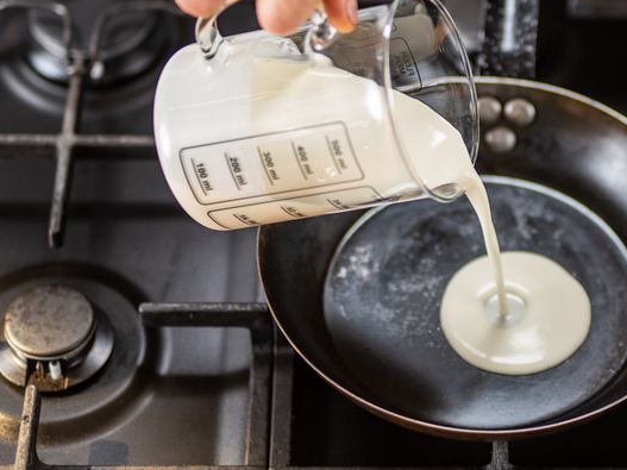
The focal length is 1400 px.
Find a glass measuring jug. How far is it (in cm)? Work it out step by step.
Pixel: (315, 116)
Opposite edges: (156, 144), (472, 85)
Size in pixels = sqrt((472 - 156)^2 + (144 - 85)^2) = 321 px
True size: about 15.1 cm
Depth = focal length * true size / size in pixels = 1400 * 15.1 / 321 = 65.9 cm
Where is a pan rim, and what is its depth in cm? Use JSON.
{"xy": [578, 419], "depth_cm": 66.2}
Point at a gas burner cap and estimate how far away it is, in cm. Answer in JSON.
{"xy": [51, 339], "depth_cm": 71.8}
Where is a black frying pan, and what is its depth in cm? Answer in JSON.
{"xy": [537, 210], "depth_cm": 82.6}
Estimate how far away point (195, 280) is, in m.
0.79
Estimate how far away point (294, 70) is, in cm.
65.8
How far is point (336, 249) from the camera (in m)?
0.81
